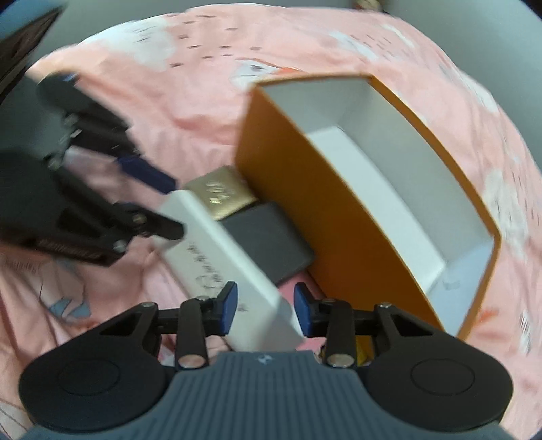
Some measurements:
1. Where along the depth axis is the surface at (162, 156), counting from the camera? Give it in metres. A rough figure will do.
0.28
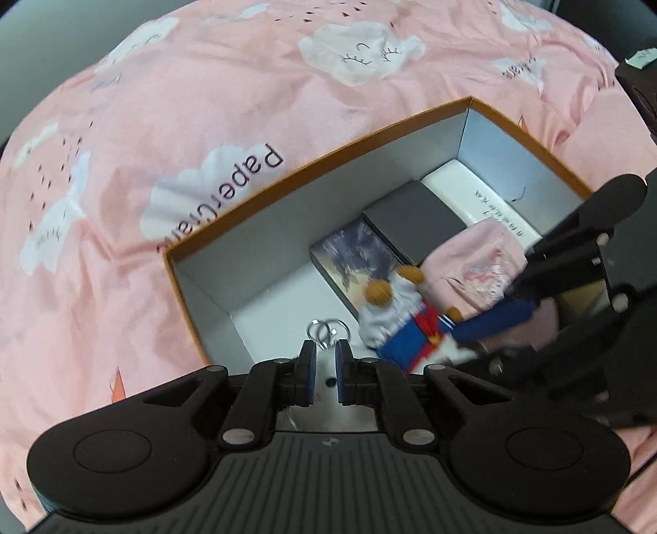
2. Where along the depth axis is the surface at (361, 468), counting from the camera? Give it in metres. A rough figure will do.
0.05
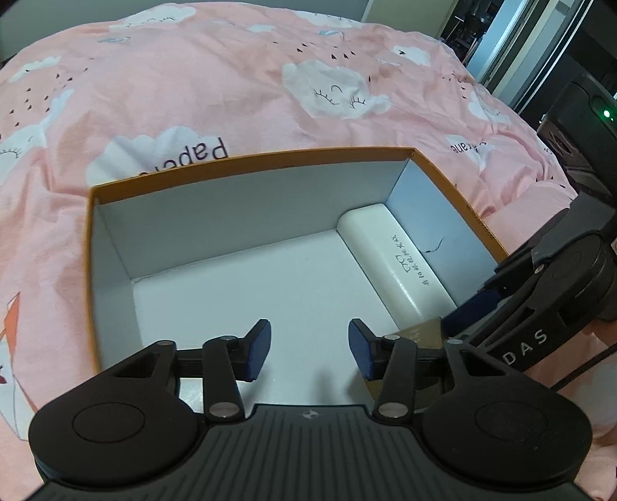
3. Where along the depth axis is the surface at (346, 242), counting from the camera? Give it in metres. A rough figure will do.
0.29
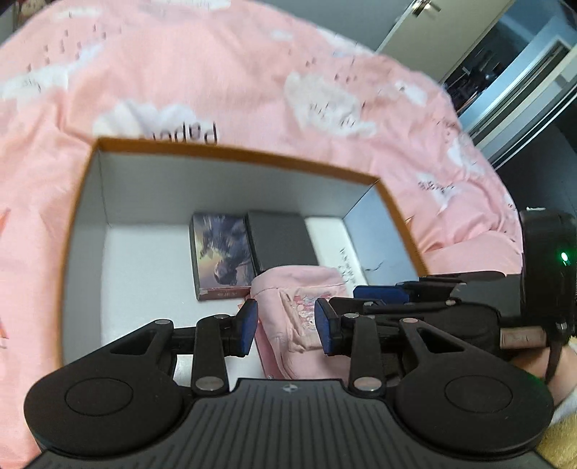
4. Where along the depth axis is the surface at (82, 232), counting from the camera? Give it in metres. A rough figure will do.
0.14
